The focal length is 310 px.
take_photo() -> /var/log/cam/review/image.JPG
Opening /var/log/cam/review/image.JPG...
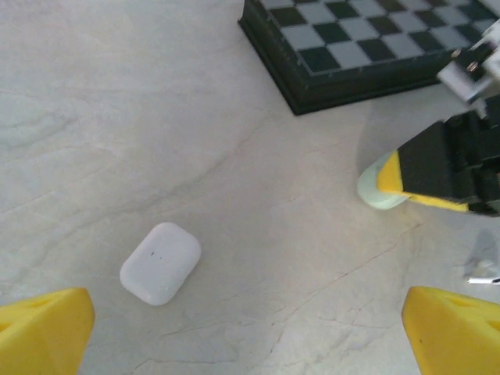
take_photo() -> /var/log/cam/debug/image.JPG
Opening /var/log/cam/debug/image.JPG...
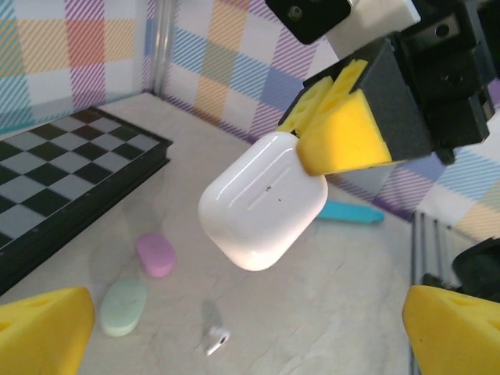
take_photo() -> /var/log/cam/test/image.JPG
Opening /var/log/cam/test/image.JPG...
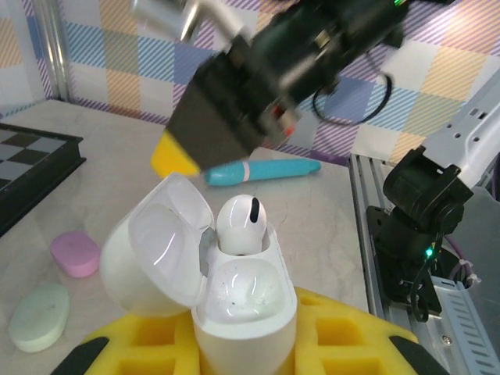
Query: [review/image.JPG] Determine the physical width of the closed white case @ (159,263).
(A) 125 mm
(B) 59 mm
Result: (B) 59 mm
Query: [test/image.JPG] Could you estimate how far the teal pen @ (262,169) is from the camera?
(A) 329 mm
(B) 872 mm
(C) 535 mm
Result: (C) 535 mm
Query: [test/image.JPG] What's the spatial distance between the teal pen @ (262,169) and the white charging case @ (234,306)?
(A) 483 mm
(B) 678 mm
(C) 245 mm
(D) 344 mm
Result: (A) 483 mm
